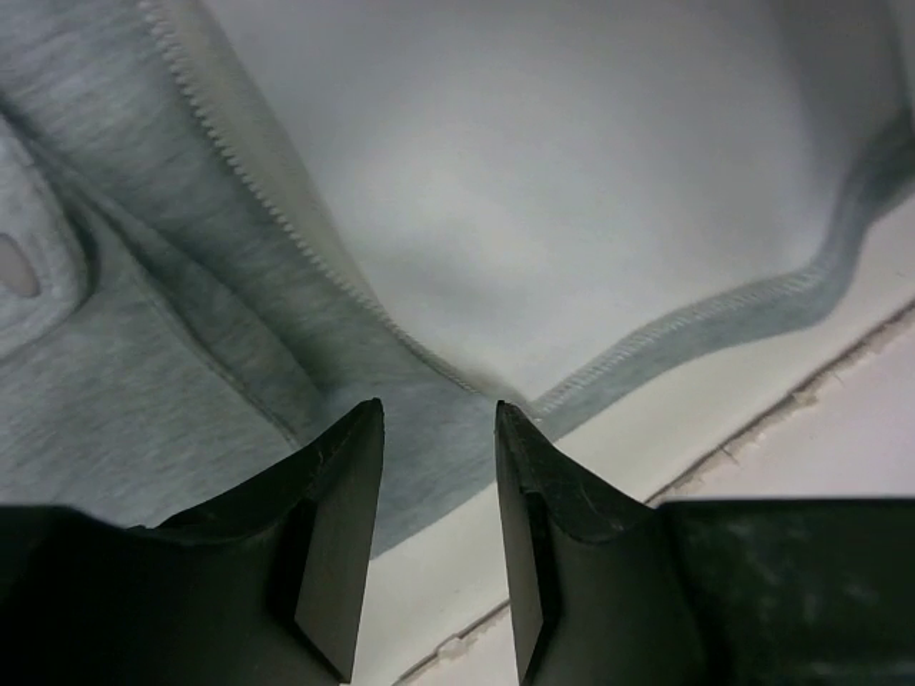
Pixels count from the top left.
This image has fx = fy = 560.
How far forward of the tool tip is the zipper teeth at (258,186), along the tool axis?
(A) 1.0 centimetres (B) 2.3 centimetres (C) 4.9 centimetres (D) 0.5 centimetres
C
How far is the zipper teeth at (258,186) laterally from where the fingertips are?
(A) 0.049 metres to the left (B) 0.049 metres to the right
A
